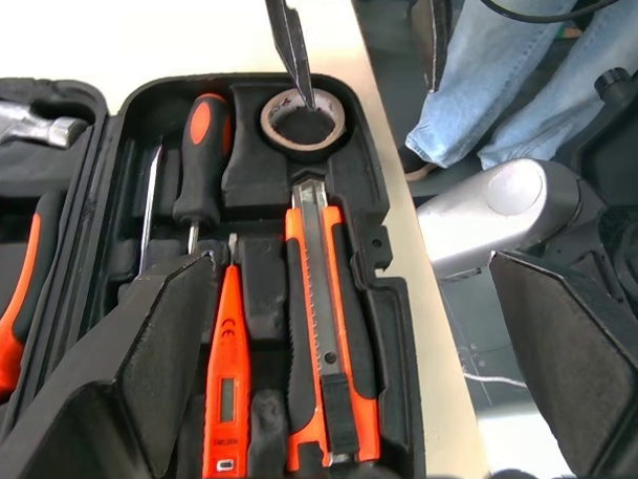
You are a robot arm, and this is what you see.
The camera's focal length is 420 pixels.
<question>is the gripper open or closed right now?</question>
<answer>It's open</answer>
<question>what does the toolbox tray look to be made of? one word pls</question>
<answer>Plastic</answer>
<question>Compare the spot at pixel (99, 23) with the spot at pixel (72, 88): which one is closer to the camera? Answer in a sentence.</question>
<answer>The closer one is the spot at pixel (72, 88).</answer>
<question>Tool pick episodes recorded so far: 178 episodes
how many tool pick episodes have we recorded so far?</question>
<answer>178 episodes</answer>
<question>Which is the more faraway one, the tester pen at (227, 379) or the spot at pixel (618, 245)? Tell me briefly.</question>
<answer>Looks like the spot at pixel (618, 245).</answer>
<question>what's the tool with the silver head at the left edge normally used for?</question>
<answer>It's a hammer, normally used for driving in nails.</answer>
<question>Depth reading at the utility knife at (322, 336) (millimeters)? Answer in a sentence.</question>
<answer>It's 178 millimeters away.</answer>
